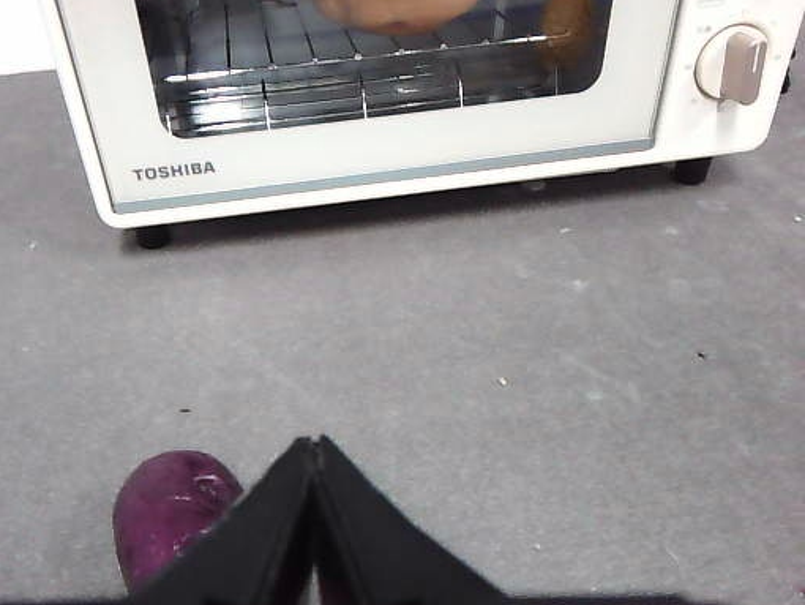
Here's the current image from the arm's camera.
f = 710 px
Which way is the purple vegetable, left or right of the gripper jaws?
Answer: left
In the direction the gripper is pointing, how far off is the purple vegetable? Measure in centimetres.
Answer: around 7 cm
